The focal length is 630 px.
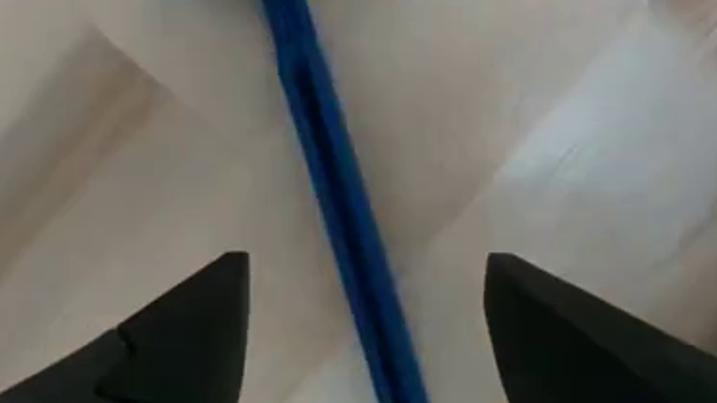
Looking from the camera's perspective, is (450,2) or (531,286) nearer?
(531,286)

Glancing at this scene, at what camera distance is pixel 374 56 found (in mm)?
134

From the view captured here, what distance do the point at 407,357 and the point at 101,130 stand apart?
83 mm

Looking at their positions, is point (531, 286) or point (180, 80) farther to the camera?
point (180, 80)

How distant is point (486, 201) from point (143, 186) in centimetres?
7.5

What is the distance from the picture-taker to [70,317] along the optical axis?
5.42 inches

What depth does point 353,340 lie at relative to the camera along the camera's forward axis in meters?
0.142

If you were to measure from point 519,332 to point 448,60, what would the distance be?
0.065 m

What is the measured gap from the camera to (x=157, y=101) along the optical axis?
5.23 inches

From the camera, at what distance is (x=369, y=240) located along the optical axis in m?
0.132

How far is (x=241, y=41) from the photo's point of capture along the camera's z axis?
0.434 ft

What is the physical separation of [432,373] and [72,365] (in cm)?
9.4

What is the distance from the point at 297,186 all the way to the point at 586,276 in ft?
0.219

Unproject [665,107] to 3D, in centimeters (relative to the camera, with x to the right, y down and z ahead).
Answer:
(6.6, -2.0, 13.9)

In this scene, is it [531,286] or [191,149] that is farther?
[191,149]

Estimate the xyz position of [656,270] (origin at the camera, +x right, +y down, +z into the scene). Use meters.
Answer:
(0.065, 0.015, 0.143)

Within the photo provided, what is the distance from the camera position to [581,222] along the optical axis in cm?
14.1

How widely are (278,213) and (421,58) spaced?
1.79 inches

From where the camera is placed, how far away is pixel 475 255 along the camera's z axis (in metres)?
0.141

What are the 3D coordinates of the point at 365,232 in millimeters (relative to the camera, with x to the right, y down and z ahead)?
(1, 6, 132)

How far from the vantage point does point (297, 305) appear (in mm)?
140
